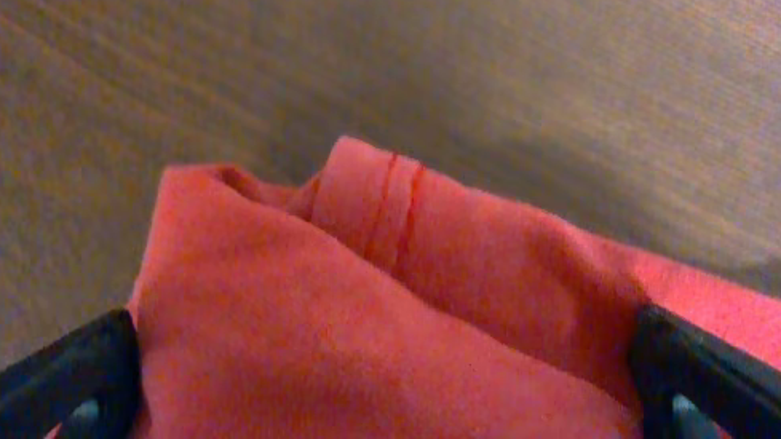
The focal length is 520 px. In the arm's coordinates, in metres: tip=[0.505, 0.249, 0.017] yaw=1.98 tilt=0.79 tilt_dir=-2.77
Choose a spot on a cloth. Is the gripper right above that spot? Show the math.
Cloth: pixel (376, 302)
Where the gripper would land: (384, 335)
Offset right in the picture ≈ -0.001 m
Offset up in the picture ≈ 0.006 m
Picture right, in the arm's axes = (cos(yaw), sin(yaw)) = (cos(1.98), sin(1.98)) = (-0.398, 0.917)
Picture up, in the arm's axes = (-sin(yaw), cos(yaw)) = (-0.917, -0.398)
Move = offset right * picture right + offset up * picture up = -0.001 * (-0.398, 0.917) + 0.006 * (-0.917, -0.398) = (-0.005, -0.003) m
New position = tip + move = (0.505, 0.249) + (-0.005, -0.003) = (0.500, 0.246) m
Distance to move = sqrt((-0.005)^2 + (-0.003)^2) = 0.006 m
Lined up (within 0.02 m)? 0.006 < 0.02, so yes
